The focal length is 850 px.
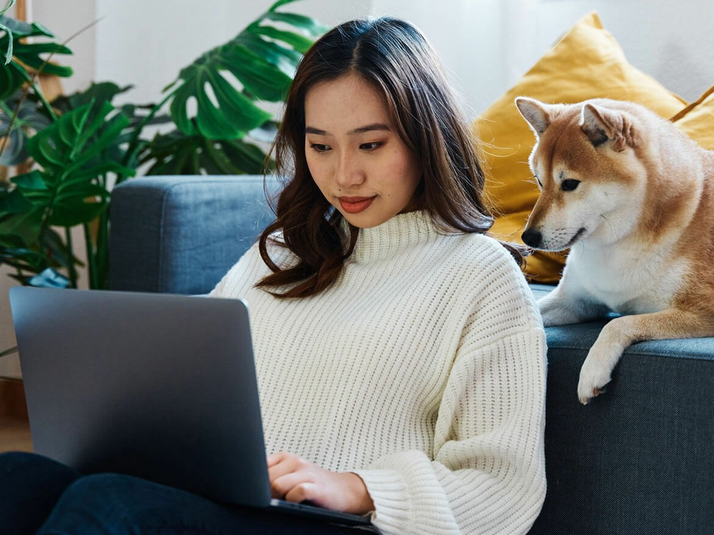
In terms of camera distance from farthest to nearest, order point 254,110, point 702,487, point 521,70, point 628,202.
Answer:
1. point 521,70
2. point 254,110
3. point 628,202
4. point 702,487

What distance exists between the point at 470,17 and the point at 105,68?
1.23 metres

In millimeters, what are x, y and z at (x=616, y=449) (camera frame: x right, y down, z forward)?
(318, 223, 1035)

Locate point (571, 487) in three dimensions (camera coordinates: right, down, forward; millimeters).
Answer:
(277, 284, 1089)

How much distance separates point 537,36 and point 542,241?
1461 millimetres

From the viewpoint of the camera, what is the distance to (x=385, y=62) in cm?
113

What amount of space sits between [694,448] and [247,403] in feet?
1.76

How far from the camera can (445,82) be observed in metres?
1.21

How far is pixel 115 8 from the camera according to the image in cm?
283

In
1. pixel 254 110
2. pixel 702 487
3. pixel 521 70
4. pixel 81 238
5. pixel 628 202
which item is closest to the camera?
pixel 702 487

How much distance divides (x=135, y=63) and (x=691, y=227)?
2186 mm

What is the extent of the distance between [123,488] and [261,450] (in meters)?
0.13

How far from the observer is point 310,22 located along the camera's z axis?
2.14 meters

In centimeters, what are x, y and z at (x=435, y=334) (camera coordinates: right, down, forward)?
(10, 8, 106)

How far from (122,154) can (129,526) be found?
181cm

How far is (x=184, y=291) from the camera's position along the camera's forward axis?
5.63 ft

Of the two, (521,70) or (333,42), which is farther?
(521,70)

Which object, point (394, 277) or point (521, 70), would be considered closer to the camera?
point (394, 277)

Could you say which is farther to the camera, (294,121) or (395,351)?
(294,121)

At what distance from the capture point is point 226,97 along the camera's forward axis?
209 centimetres

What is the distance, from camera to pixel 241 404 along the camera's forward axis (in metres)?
0.74

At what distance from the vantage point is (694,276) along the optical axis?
112cm

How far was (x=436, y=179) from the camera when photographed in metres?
1.16
